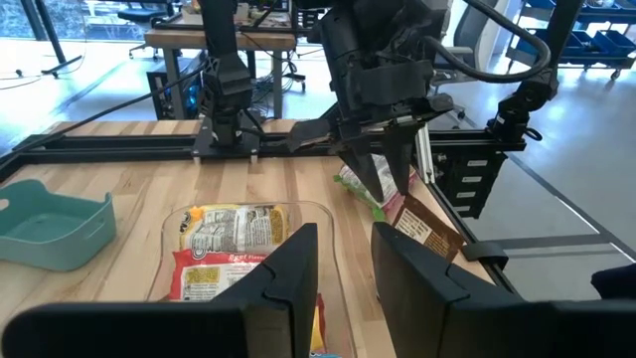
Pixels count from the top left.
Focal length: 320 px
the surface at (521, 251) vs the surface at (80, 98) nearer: the surface at (521, 251)
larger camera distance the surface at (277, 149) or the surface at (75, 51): the surface at (75, 51)
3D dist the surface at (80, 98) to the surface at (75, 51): 5.5 ft
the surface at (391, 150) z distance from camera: 1.2 ft
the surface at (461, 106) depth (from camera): 10.4 ft
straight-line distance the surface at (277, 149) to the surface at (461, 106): 9.9 ft
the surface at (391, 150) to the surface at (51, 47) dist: 17.8 ft
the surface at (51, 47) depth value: 13.4 ft
